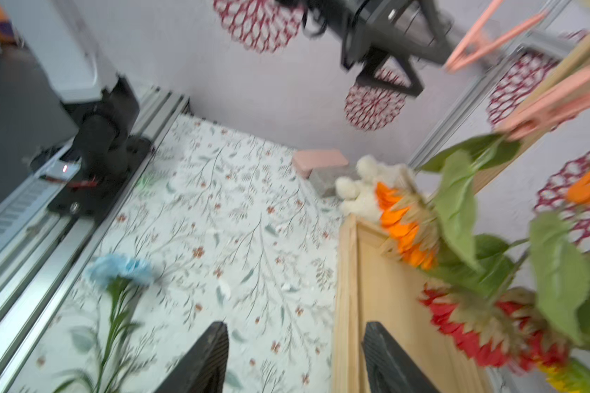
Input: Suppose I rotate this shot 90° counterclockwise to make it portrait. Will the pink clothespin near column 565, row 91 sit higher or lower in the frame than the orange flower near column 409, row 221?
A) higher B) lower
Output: A)
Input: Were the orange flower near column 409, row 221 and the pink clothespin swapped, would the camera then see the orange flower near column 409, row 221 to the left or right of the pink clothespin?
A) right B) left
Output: A)
